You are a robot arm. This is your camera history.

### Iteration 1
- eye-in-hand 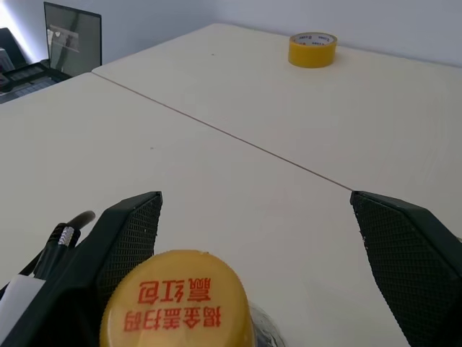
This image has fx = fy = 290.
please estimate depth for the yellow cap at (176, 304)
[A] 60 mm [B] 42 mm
A

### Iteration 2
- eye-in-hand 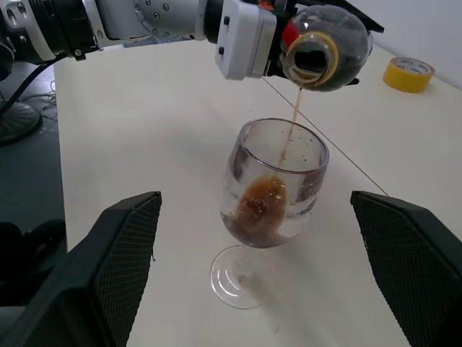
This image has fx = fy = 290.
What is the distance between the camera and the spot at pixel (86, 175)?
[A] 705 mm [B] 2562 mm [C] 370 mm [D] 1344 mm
C
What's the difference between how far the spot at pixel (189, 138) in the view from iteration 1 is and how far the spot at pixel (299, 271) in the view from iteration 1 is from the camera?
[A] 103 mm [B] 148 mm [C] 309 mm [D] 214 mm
B
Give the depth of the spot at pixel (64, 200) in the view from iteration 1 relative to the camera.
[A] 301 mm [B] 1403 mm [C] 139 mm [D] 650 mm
A
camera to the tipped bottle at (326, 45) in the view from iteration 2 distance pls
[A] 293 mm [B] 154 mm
B
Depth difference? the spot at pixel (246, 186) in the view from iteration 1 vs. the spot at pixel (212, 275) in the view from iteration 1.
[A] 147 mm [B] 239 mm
B
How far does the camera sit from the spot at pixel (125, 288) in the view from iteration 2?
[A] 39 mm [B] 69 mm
B
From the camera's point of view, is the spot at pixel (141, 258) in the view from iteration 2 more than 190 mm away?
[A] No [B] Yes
A
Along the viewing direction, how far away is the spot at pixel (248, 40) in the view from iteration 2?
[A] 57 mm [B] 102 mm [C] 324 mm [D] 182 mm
D
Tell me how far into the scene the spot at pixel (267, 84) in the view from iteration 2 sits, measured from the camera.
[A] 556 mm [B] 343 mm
A
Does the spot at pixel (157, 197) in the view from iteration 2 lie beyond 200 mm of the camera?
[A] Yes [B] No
B
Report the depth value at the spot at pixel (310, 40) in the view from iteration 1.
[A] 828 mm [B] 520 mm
B
